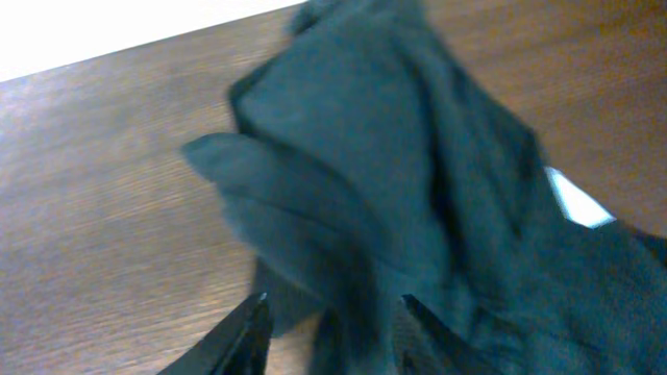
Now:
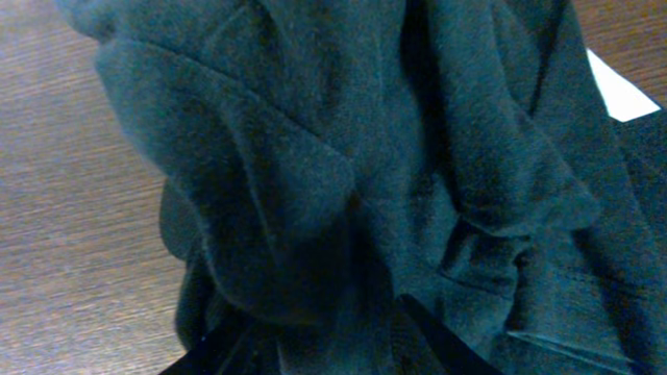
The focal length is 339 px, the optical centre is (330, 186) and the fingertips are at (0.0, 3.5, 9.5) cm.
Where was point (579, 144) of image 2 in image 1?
[555, 246]
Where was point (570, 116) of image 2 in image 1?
[546, 223]
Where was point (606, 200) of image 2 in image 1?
[579, 286]
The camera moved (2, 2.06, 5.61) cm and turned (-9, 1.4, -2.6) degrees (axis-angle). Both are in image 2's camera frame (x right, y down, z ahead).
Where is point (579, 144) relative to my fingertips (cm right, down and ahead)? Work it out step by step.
In image 1: (555, 246)
Lens distortion: small
Without the rotation = (555, 246) rotated by (9, -1.4, 2.6) degrees = (538, 201)
Disparity in y = 201 - 144 = 57 px
Pixels from centre = 201 - 186 = 15 px
Depth = (focal length * move down - pixels from centre * move ahead) / disparity = (339 * 2.06 - 15 * 5.61) / 57 = (698.34 - 84.15) / 57 = 614.19 / 57 = 10.8 cm
Right of the camera = (x - centre x) * depth / focal length = (579 - 330) * 10.8 / 339 = 7.9 cm
Down from the camera = (y - centre y) * depth / focal length = (144 - 186) * 10.8 / 339 = -1.3 cm
From the fingertips = (right, down, depth) - fingertips = (7.9, -1.3, 10.8) - (0.0, 3.5, 9.5) = (7.9, -4.8, 1.3) cm
Between the fingers? no
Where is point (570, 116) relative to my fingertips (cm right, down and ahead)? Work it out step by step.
In image 1: (546, 223)
Lens distortion: small
Without the rotation = (546, 223) rotated by (9, -1.4, 2.6) degrees = (532, 179)
Disparity in y = 179 - 116 = 63 px
Pixels from centre = 179 - 186 = -7 px
Depth = (focal length * move down - pixels from centre * move ahead) / disparity = (339 * 2.06 - (-7) * 5.61) / 63 = (698.34 - (-39.27)) / 63 = 737.61 / 63 = 11.7 cm
Right of the camera = (x - centre x) * depth / focal length = (570 - 330) * 11.7 / 339 = 8.3 cm
Down from the camera = (y - centre y) * depth / focal length = (116 - 186) * 11.7 / 339 = -2.4 cm
From the fingertips = (right, down, depth) - fingertips = (8.3, -2.4, 11.7) - (0.0, 3.5, 9.5) = (8.3, -5.9, 2.2) cm
Between the fingers? no
